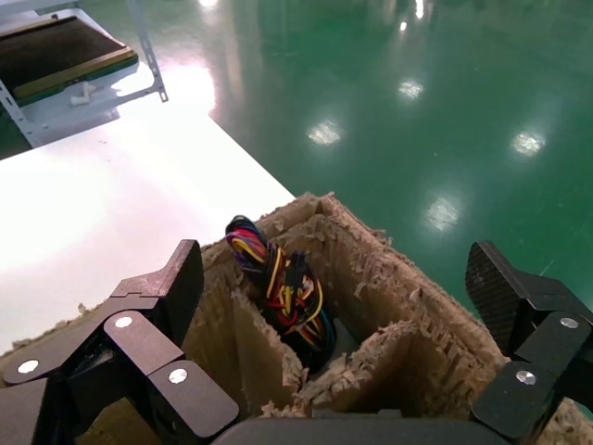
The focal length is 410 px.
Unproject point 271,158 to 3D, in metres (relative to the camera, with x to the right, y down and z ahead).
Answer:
(-0.106, -0.278, 1.761)

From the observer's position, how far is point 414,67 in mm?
2201

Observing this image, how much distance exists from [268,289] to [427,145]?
1.669 meters

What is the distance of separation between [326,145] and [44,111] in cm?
107.0

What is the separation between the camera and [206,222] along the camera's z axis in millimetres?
649

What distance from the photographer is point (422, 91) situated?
80.30 inches

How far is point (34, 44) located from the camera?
5.298ft

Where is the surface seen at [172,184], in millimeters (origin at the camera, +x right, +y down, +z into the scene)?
(-216, -67, 715)

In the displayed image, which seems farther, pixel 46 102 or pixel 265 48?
pixel 265 48

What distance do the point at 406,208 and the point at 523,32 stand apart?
168.4cm

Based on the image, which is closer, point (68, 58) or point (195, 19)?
point (68, 58)

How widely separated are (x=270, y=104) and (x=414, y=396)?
191.7cm

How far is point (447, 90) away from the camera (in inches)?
80.11

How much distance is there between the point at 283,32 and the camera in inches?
101.66

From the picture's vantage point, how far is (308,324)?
0.863 ft

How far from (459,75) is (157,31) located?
190.7 cm

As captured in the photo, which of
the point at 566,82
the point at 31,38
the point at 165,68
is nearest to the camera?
the point at 31,38

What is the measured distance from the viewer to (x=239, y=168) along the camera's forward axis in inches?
28.81

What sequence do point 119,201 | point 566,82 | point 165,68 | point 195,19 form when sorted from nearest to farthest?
point 119,201
point 566,82
point 165,68
point 195,19

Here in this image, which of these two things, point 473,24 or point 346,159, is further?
point 473,24

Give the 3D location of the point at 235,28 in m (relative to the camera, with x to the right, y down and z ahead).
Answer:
(-0.396, -1.269, 2.658)

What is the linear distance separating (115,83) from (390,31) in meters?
1.755

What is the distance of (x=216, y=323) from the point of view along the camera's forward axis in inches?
11.06
